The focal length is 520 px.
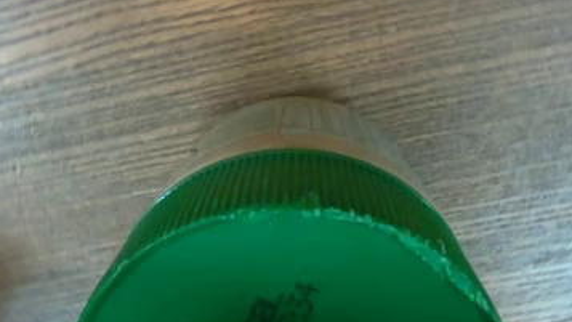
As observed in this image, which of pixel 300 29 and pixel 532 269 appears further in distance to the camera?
pixel 532 269

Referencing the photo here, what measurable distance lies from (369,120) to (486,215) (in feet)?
0.162

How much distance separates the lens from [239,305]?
0.072 metres

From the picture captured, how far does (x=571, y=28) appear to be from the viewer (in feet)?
0.482

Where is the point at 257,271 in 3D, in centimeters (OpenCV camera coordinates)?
(-0.4, 1.5, 7.1)

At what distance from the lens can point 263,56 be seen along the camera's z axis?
14.5cm

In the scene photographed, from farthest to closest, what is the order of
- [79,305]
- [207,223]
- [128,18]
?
[79,305] > [128,18] > [207,223]

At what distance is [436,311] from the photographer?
0.237ft

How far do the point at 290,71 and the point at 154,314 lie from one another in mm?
90

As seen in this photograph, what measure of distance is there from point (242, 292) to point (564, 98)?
12.5 centimetres

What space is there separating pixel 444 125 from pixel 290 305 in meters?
0.098

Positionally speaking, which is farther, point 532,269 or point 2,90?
point 532,269

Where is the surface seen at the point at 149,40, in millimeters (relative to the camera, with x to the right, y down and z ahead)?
(-37, -33, 143)

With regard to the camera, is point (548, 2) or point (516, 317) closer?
point (548, 2)

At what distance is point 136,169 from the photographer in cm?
15.2

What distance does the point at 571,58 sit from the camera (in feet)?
0.490

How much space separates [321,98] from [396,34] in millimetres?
27

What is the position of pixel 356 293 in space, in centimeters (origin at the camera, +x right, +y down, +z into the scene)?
(1.0, 1.8, 7.1)

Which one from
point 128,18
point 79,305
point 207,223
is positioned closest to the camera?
point 207,223

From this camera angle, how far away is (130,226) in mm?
157

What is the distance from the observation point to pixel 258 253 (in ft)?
0.230

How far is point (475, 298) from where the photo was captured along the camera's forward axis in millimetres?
72
